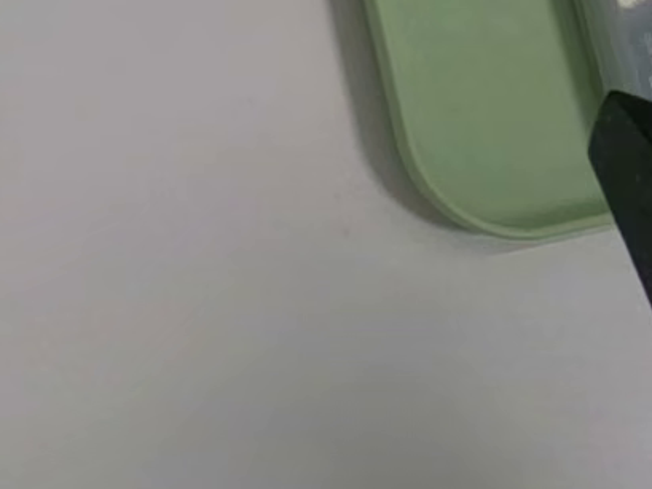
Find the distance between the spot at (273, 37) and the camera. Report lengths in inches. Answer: Approx. 11.6 inches.
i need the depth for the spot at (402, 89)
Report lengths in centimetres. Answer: Approx. 29.5 centimetres.
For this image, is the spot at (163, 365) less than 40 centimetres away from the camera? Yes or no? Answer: Yes.
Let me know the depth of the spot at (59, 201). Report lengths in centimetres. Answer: Approx. 27.3 centimetres.
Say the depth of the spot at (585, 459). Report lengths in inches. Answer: Approx. 12.6 inches.
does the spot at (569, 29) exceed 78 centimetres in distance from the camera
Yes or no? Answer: No.
